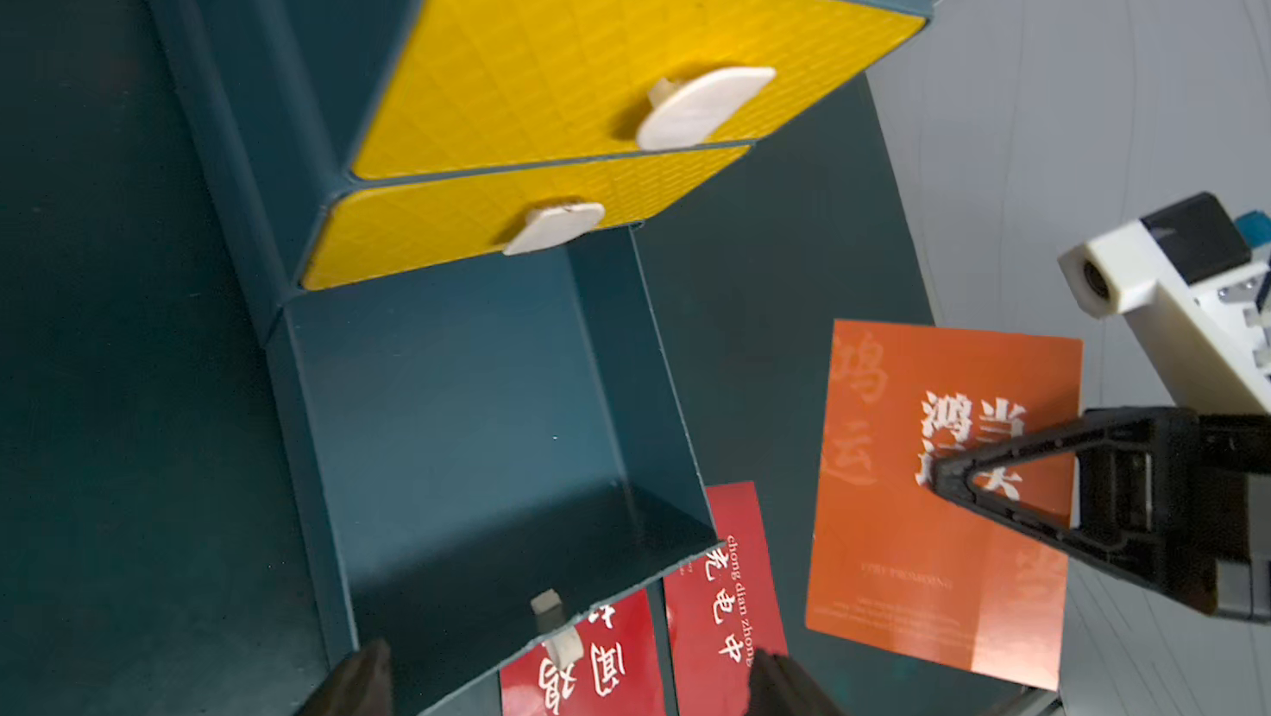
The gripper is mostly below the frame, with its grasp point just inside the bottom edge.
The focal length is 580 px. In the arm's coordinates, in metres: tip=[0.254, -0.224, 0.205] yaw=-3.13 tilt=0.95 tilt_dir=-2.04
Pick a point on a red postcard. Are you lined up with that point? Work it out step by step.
Red postcard: at (720, 590)
Going straight down, the gripper lands at: (337, 625)
Gap right in the image ≈ 0.233 m
Gap up in the image ≈ 0.009 m
Image right, in the arm's axes = (cos(yaw), sin(yaw)) = (cos(-3.13), sin(-3.13)) = (-1.000, -0.012)
Image up, in the arm's axes = (-sin(yaw), cos(yaw)) = (0.012, -1.000)
Move = gap right * image right + gap up * image up = 0.233 * (-1.000, -0.012) + 0.009 * (0.012, -1.000) = (-0.233, -0.012) m
Target = tip + move = (0.254, -0.224) + (-0.233, -0.012) = (0.021, -0.236) m
Length of the move = sqrt((-0.233)^2 + (-0.012)^2) = 0.233 m
Lined up (within 0.02 m)? 0.233 >= 0.02, so no
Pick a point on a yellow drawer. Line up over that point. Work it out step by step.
Yellow drawer: at (542, 43)
Going straight down, the gripper lands at: (337, 625)
Gap right in the image ≈ -0.013 m (as if seen from straight overhead; perspective puts the point's pixel right of the landing spot)
Gap up in the image ≈ 0.113 m
Image right, in the arm's axes = (cos(yaw), sin(yaw)) = (cos(-3.13), sin(-3.13)) = (-1.000, -0.012)
Image up, in the arm's axes = (-sin(yaw), cos(yaw)) = (0.012, -1.000)
Move = gap right * image right + gap up * image up = -0.013 * (-1.000, -0.012) + 0.113 * (0.012, -1.000) = (0.014, -0.113) m
Target = tip + move = (0.254, -0.224) + (0.014, -0.113) = (0.268, -0.337) m
Length of the move = sqrt(0.014^2 + (-0.113)^2) = 0.114 m
Already lined up (within 0.02 m)? 0.114 >= 0.02, so no
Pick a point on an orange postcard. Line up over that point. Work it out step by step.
Orange postcard: at (939, 586)
Going straight down, the gripper lands at: (337, 625)
Gap right in the image ≈ 0.228 m
Gap up in the image ≈ 0.011 m
Image right, in the arm's axes = (cos(yaw), sin(yaw)) = (cos(-3.13), sin(-3.13)) = (-1.000, -0.012)
Image up, in the arm's axes = (-sin(yaw), cos(yaw)) = (0.012, -1.000)
Move = gap right * image right + gap up * image up = 0.228 * (-1.000, -0.012) + 0.011 * (0.012, -1.000) = (-0.228, -0.014) m
Target = tip + move = (0.254, -0.224) + (-0.228, -0.014) = (0.026, -0.238) m
Length of the move = sqrt((-0.228)^2 + (-0.014)^2) = 0.228 m
Already lined up (within 0.02 m)? 0.228 >= 0.02, so no
